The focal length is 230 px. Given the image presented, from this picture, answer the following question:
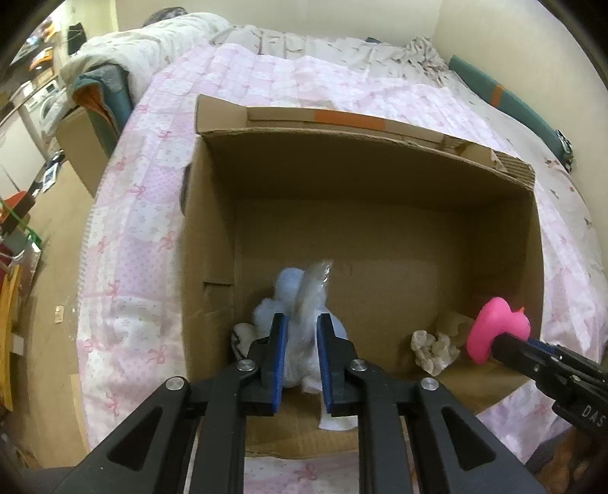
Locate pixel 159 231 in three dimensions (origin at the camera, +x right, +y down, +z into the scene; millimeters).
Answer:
(-167, -31, 238)

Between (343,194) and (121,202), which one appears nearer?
(343,194)

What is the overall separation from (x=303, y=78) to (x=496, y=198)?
1.785 ft

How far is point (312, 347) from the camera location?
0.434 feet

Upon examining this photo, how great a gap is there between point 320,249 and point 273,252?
0.042m

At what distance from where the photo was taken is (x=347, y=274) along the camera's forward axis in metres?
0.208

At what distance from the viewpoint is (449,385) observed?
0.160 metres

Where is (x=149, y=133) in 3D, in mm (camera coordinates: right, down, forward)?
(-243, -199, 277)

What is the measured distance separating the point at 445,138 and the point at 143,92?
0.531 m

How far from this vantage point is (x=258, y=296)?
0.656ft

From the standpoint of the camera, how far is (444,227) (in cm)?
22.2

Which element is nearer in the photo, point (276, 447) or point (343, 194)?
point (276, 447)

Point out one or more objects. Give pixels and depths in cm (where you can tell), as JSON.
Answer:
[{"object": "pale blue plush toy", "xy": [288, 288], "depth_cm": 15.9}, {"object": "crumpled cream cloth", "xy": [433, 348], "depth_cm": 18.6}, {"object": "cardboard box", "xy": [380, 182], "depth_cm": 16.9}, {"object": "clear plastic packet", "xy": [313, 288]}, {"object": "pink bow-print quilt", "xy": [151, 198], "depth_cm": 25.0}]

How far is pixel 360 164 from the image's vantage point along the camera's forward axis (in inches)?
5.62

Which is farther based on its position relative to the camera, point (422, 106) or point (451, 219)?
point (422, 106)

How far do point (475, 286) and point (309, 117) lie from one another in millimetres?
288

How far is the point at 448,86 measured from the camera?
0.711 meters

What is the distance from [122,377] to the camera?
151 millimetres
